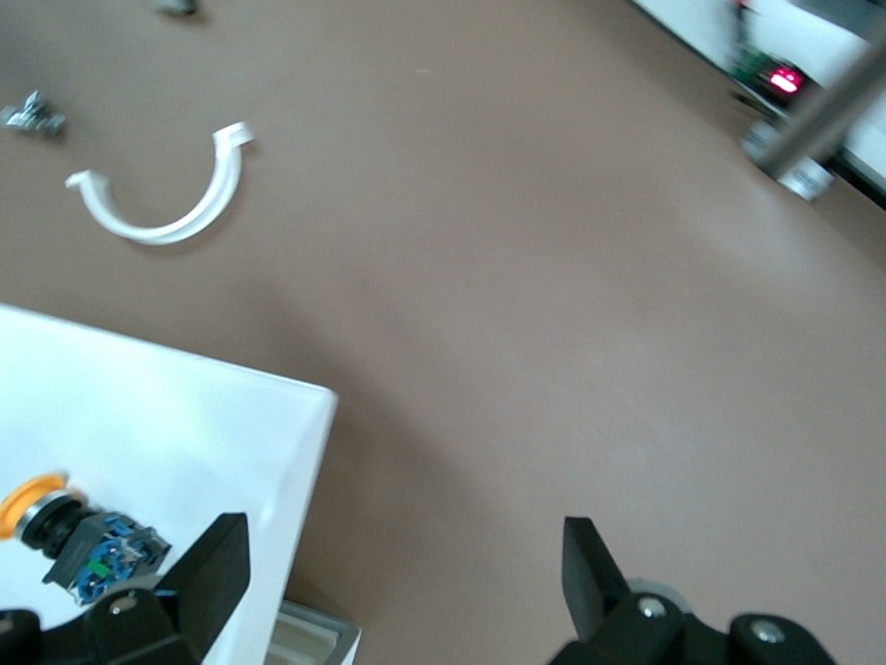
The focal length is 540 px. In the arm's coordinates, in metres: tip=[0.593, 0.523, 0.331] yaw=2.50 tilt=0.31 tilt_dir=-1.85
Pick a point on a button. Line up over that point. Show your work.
Button: pixel (61, 534)
Spot straight below the gripper: (474, 462)
Gap right in the image: about -0.201 m
Gap up in the image: about -0.020 m
Image right, in the arm's axes = (cos(yaw), sin(yaw)) = (cos(2.50), sin(2.50)) = (-0.801, 0.598)
Image up, in the arm's axes = (-sin(yaw), cos(yaw)) = (-0.598, -0.801)
Move = gap right * image right + gap up * image up = -0.201 * (-0.801, 0.598) + (-0.020) * (-0.598, -0.801) = (0.173, -0.104) m
New position = tip + move = (0.593, 0.523) + (0.173, -0.104) = (0.766, 0.419) m
Length of the move = sqrt(0.173^2 + (-0.104)^2) = 0.202 m
Lined up to begin with (within 0.02 m)? 0.202 >= 0.02, so no
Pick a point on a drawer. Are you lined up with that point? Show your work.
Drawer: pixel (168, 417)
Spot straight below the gripper: (474, 462)
Gap right in the image: about -0.167 m
Gap up in the image: about 0.040 m
Image right, in the arm's axes = (cos(yaw), sin(yaw)) = (cos(2.50), sin(2.50)) = (-0.801, 0.598)
Image up, in the arm's axes = (-sin(yaw), cos(yaw)) = (-0.598, -0.801)
Move = gap right * image right + gap up * image up = -0.167 * (-0.801, 0.598) + 0.040 * (-0.598, -0.801) = (0.110, -0.132) m
New position = tip + move = (0.593, 0.523) + (0.110, -0.132) = (0.703, 0.391) m
Length of the move = sqrt(0.110^2 + (-0.132)^2) = 0.172 m
Lined up (within 0.02 m)? 0.172 >= 0.02, so no
